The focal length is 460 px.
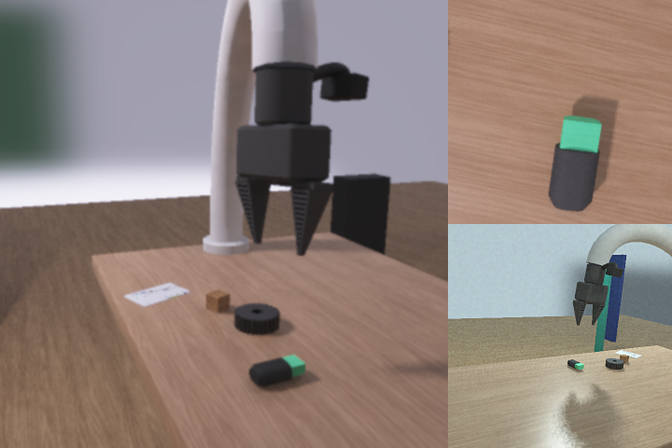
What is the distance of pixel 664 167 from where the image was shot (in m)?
0.298

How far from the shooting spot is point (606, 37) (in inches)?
11.01

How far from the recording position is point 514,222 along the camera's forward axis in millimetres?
303

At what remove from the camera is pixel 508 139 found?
0.292m

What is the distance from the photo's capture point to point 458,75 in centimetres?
28.2

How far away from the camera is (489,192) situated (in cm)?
29.8

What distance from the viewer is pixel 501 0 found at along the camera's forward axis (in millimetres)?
274
